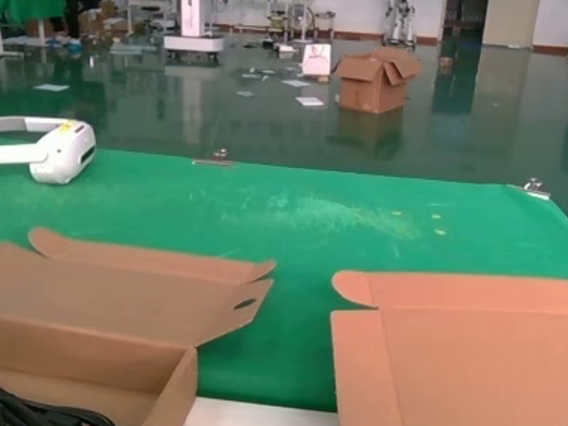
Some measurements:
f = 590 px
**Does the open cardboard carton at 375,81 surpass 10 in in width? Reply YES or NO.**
YES

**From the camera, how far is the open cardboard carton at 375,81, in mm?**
4031

